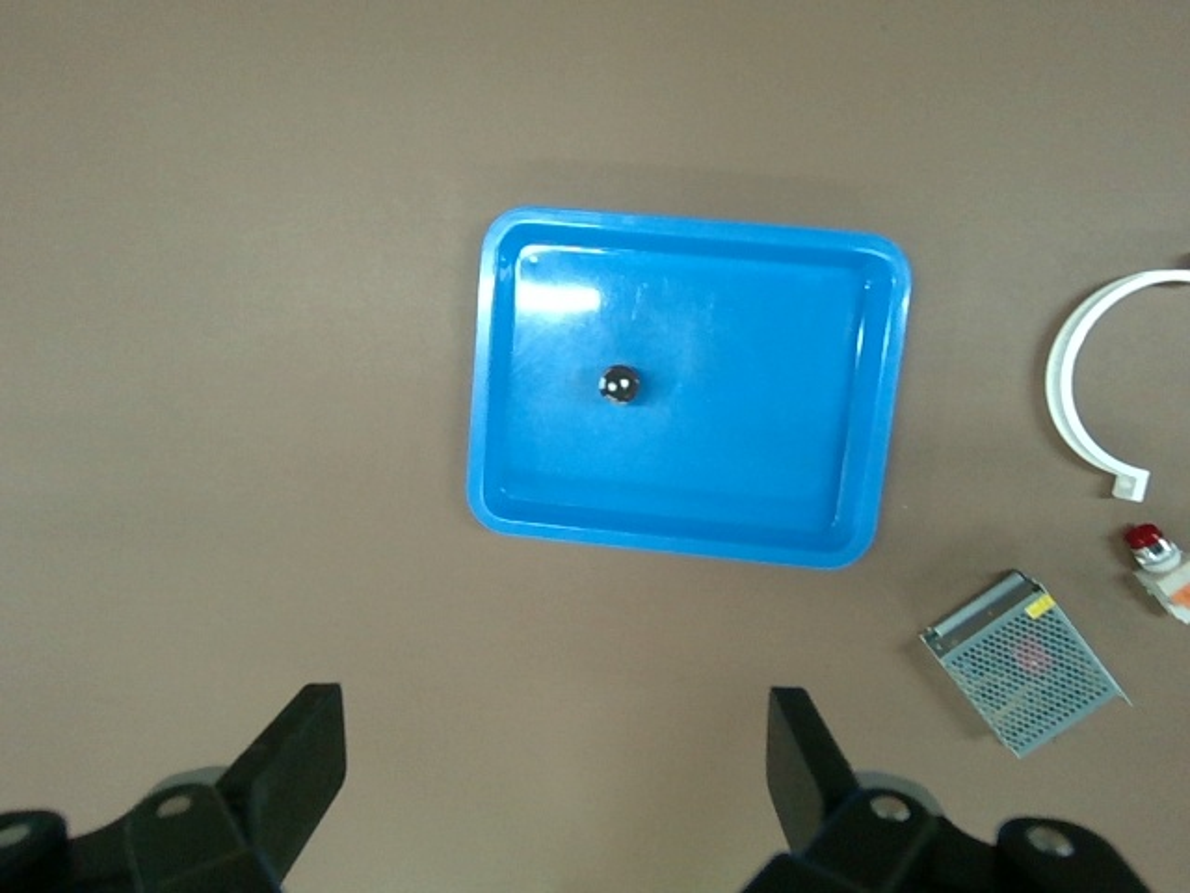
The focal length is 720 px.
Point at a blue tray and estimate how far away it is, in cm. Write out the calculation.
Position in the image: (757, 333)
Edges: (474, 361), (894, 406)
Size in the image = √((894 - 474)² + (406 - 361)²) = 422 px
Physical size ≈ 33.5 cm
Distance = focal length × physical size / size in the image = 720 × 33.5 / 422 = 57.2 cm
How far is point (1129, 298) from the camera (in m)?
0.566
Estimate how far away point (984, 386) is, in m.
0.584
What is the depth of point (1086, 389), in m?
0.579
